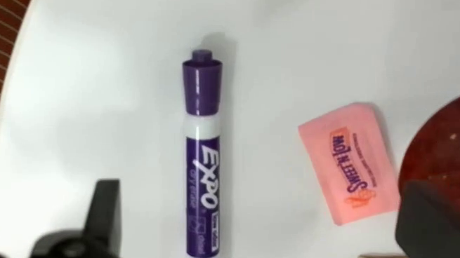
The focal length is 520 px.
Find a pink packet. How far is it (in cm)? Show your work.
Pixel: (340, 136)
Edge pixels: (317, 177), (386, 152)
Size in the image = sqrt((386 - 317)**2 + (177 - 152)**2) = 73 px
Real size ~ 3.5 cm
Distance = focal length * real size / size in the image = 520 * 3.5 / 73 = 24.9 cm
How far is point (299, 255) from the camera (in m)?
0.278
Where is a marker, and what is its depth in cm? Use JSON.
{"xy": [202, 69], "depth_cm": 22.3}
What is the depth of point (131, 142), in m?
0.252
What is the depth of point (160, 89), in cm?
24.3
